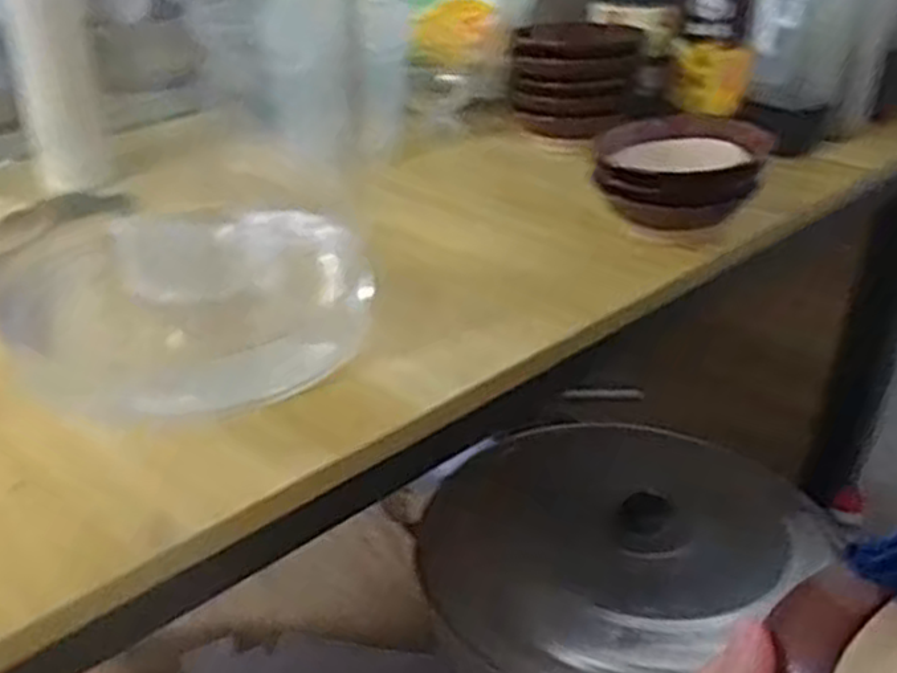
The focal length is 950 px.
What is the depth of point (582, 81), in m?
0.817
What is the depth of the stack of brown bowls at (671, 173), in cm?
69.5
